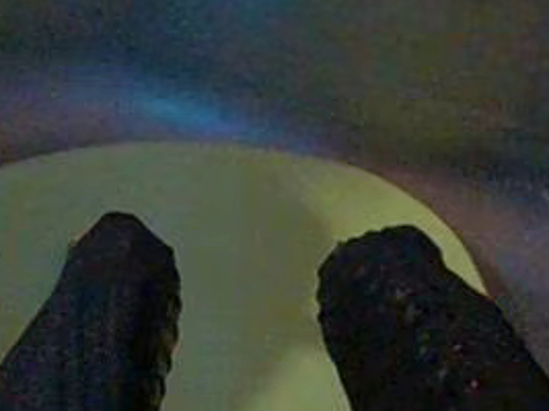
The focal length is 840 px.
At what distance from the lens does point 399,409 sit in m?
0.076

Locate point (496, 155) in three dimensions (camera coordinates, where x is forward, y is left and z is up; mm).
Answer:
(363, -95, 22)

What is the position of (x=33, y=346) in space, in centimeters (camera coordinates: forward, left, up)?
(7.4, 2.2, -1.3)

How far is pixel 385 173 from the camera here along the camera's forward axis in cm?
37.6

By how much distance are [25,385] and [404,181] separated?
0.317 meters

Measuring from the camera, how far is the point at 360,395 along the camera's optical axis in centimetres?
8.5

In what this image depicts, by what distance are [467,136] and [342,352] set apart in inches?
11.11

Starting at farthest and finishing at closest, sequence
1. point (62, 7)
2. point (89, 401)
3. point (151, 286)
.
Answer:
point (62, 7), point (151, 286), point (89, 401)

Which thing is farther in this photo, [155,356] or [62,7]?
[62,7]

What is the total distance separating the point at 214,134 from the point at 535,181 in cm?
14.1

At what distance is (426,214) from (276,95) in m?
0.083

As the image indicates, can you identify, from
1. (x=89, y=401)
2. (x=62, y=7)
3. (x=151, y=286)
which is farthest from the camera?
(x=62, y=7)

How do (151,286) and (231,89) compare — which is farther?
(231,89)

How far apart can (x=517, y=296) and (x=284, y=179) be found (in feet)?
0.352

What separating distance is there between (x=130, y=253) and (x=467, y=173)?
0.297 metres

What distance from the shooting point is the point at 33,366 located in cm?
7.1

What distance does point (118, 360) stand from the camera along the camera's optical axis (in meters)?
0.075

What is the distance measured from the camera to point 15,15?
0.321 m

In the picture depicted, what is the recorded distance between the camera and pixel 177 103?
358 mm

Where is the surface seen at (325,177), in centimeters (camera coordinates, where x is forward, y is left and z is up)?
(36.4, -2.2, 1.2)

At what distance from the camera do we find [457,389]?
72mm

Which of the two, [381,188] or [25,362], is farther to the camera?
[381,188]

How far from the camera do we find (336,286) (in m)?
0.097
